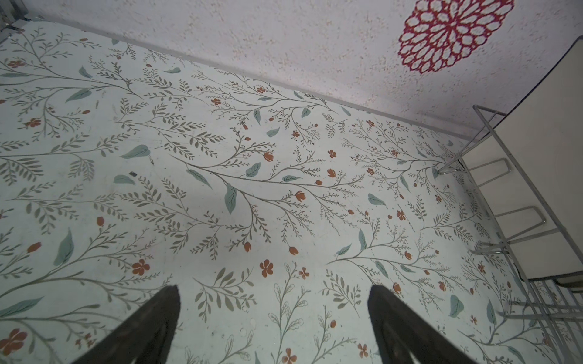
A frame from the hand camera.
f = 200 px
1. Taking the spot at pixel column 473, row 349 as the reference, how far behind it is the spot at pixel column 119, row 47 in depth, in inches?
Roughly 3.6 in.
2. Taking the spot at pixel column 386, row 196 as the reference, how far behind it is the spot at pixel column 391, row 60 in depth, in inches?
Roughly 3.0 in.
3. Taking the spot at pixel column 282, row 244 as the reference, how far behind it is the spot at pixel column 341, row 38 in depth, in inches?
Roughly 5.3 in.
